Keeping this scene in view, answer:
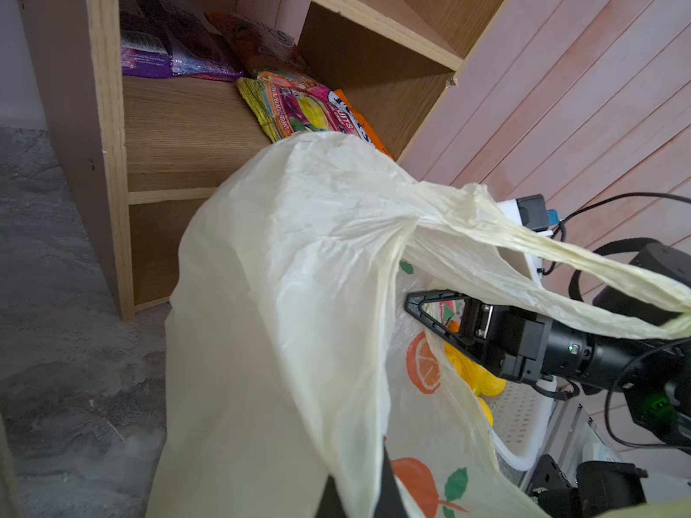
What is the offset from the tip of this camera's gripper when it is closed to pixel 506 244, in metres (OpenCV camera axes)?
(0.082, -0.061, 0.058)

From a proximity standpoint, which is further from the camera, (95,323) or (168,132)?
(95,323)

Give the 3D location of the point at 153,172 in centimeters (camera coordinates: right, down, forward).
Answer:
(-14.6, -6.1, 23.0)

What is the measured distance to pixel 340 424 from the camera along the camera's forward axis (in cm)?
8.0

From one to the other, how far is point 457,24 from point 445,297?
273 mm

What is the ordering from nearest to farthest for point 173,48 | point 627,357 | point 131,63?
point 627,357, point 131,63, point 173,48

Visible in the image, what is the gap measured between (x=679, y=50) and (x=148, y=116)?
0.78 m

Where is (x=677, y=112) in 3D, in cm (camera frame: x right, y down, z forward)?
(56.3, -23.2, 47.3)

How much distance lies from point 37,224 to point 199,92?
226 mm

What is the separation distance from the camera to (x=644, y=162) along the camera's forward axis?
0.51m

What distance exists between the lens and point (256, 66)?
0.36 m

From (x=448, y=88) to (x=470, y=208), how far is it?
9.40 inches

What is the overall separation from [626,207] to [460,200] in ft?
1.99

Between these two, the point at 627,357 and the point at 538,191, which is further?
the point at 538,191

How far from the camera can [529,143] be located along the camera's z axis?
2.072 ft

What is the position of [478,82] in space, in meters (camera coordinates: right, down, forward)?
(0.317, -0.390, 0.683)

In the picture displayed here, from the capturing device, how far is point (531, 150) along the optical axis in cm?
63.0

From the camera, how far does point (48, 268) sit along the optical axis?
0.32 metres

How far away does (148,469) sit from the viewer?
0.860 ft

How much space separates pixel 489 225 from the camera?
0.15 m

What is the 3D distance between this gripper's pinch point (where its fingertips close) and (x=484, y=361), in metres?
0.18

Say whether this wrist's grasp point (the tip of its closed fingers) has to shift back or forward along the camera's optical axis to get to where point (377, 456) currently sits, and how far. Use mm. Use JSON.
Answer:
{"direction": "back", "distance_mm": 20}

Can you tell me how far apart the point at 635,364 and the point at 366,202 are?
0.838 ft

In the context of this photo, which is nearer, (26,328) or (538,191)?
(26,328)

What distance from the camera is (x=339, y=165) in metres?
0.15

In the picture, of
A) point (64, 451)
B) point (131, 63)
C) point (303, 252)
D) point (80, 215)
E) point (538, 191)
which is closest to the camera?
point (303, 252)

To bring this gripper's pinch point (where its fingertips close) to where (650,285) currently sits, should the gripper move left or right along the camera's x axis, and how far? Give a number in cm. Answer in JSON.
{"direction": "right", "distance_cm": 17.9}
